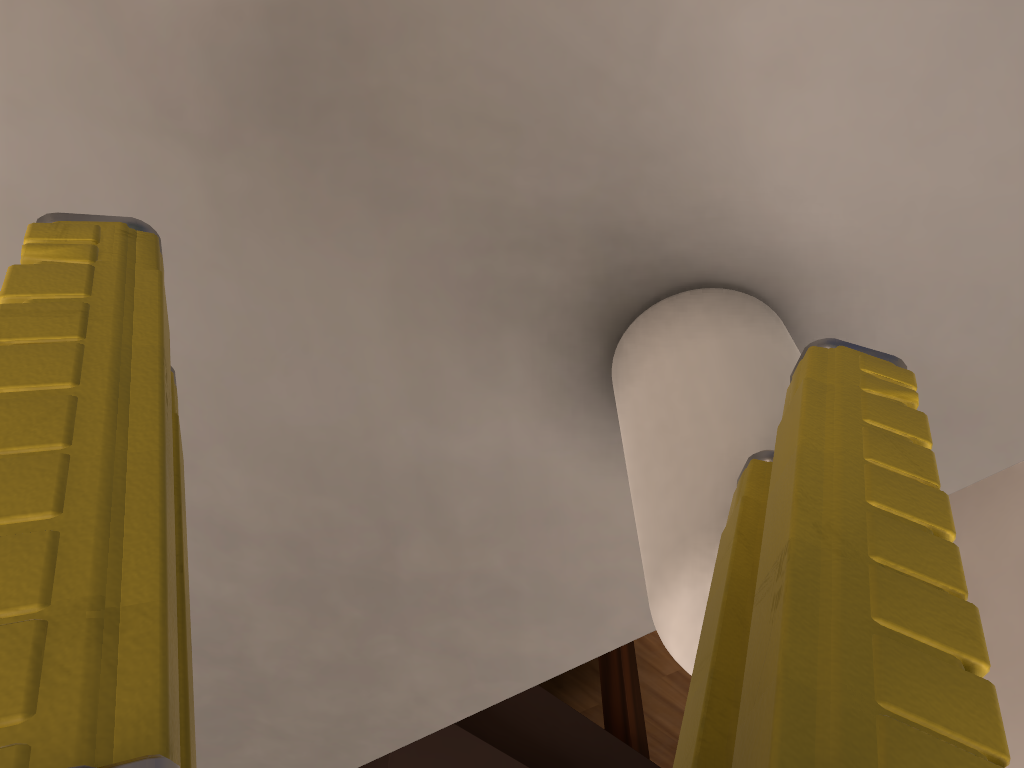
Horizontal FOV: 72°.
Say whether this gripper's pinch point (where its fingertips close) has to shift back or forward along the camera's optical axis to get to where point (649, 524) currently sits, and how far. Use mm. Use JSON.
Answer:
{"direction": "forward", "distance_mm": 53}

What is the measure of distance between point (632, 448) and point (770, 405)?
0.047m

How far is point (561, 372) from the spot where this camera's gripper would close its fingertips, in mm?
144

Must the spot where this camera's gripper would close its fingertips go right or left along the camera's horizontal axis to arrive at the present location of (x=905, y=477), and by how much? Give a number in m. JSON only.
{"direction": "right", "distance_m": 0.064}

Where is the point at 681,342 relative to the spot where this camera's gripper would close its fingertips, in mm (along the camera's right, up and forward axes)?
(63, 11, 90)

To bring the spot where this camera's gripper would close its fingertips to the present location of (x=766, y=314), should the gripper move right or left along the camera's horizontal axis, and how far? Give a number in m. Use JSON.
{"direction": "right", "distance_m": 0.097}

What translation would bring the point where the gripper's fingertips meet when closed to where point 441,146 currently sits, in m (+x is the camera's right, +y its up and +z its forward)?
(-0.017, 0.077, 0.088)

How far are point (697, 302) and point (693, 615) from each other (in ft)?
0.389

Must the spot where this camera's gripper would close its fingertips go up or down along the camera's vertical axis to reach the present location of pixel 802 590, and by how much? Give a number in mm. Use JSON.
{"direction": "down", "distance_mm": 27}

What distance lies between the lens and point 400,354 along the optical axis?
284mm

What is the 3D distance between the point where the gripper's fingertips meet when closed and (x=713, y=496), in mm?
75

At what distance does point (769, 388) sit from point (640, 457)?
44mm

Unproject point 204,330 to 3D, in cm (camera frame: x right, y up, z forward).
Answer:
(-12.2, 2.1, 27.9)

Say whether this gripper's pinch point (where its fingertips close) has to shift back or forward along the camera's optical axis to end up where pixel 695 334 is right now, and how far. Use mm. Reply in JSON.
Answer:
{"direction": "forward", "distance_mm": 90}

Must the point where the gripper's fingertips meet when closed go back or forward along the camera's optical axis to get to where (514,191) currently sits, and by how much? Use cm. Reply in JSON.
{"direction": "forward", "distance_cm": 9.7}

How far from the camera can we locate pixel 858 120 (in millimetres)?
227

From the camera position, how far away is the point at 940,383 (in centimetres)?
28.8

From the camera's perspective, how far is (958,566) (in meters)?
0.090

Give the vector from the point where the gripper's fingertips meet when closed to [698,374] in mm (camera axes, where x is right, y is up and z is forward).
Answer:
(65, 0, 73)

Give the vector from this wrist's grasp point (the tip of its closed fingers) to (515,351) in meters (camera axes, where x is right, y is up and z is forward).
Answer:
(0.008, 0.010, 0.136)
